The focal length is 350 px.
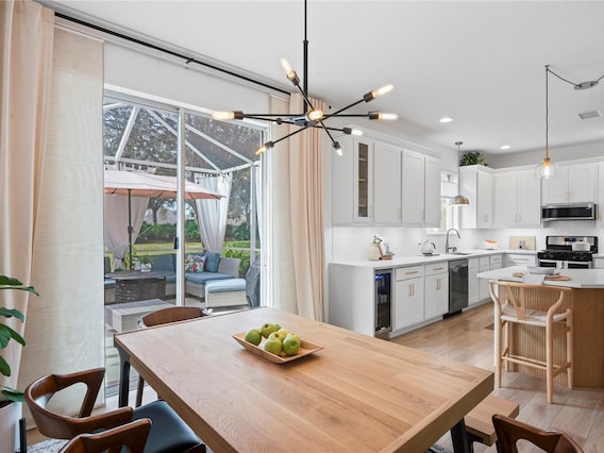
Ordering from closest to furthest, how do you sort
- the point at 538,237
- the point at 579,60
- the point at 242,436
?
the point at 242,436 < the point at 579,60 < the point at 538,237

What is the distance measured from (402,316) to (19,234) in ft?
12.1

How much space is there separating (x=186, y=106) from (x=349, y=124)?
1950mm

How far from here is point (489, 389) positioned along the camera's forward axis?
1337 mm

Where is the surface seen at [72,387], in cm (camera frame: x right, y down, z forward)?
(-164, 116, 261)

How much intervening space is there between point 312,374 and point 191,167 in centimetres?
251

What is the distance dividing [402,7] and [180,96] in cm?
193

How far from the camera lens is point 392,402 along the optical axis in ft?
3.80

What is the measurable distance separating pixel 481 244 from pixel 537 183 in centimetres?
155

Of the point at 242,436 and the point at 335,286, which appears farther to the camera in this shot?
the point at 335,286

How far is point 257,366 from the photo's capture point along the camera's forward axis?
149 centimetres

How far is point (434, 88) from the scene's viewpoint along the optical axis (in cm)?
376

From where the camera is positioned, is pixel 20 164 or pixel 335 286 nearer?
pixel 20 164

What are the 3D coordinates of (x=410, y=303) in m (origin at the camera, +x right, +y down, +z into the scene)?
(1.35, 0.95, 4.31)

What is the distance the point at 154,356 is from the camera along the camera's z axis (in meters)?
1.61

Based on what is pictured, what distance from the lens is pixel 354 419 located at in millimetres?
1063

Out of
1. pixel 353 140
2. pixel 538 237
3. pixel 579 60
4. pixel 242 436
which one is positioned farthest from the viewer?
pixel 538 237

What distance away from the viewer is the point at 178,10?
2.50 metres

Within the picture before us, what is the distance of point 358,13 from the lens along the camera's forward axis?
96.9 inches

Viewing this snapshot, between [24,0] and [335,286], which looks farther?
[335,286]

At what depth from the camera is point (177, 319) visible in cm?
244

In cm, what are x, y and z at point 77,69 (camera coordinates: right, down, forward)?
(-159, -111, 257)

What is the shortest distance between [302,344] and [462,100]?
3.68 metres
